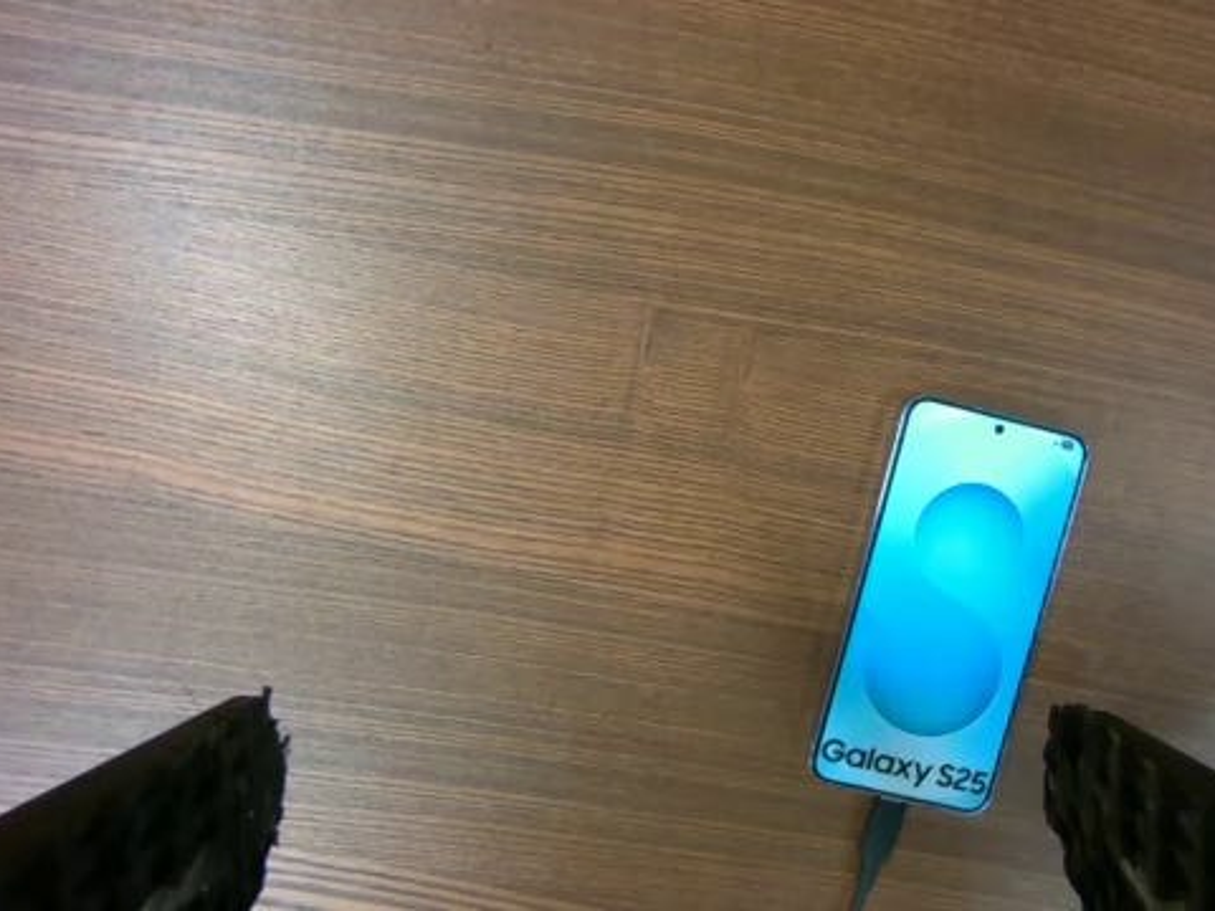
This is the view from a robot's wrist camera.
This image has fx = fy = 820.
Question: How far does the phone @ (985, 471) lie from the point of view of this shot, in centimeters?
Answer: approx. 29.7 cm

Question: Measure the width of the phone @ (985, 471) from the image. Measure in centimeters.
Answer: approx. 6.9 cm

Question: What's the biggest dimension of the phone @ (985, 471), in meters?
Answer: approx. 0.145 m

